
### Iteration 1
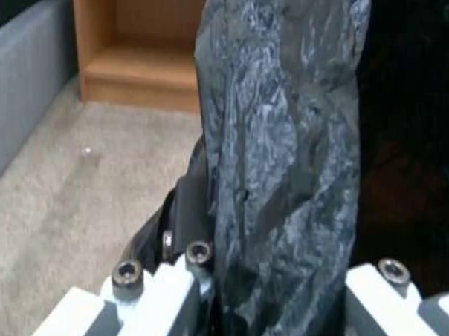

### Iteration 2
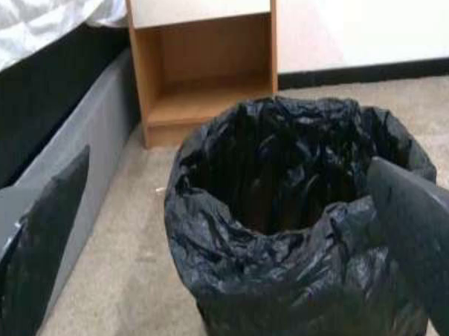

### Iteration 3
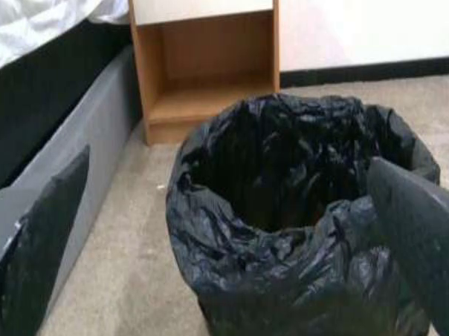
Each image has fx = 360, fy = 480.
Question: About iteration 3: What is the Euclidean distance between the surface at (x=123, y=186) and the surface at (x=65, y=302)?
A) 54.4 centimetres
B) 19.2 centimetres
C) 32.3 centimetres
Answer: C

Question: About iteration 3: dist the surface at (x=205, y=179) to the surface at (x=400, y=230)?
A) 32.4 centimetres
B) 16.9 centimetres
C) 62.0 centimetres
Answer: A

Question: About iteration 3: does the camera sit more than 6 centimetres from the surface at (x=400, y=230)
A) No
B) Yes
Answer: B

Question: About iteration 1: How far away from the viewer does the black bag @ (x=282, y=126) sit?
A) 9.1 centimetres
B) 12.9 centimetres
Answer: A

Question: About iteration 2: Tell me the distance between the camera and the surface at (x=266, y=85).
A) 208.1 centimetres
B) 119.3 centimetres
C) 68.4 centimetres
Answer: B

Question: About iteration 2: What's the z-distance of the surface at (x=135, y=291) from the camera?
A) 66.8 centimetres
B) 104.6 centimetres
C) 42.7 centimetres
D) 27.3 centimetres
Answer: A

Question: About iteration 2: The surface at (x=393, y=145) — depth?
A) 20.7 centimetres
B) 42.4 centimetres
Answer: B

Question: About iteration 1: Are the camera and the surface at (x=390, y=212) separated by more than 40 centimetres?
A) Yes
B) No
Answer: B

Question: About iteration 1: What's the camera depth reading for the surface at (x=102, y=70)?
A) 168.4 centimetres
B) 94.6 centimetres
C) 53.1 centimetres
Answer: B

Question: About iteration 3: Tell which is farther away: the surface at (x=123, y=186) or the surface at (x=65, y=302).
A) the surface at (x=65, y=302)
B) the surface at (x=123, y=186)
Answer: B

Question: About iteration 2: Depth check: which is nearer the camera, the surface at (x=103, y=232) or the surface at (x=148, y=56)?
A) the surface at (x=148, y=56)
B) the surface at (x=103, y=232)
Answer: B

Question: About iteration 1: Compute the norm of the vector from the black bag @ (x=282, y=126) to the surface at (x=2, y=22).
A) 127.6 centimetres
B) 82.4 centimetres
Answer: B

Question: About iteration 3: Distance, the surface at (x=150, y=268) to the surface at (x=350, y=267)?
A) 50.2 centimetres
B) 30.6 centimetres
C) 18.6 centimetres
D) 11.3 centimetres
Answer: A

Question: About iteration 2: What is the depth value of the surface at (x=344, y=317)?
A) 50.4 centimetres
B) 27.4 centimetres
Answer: B

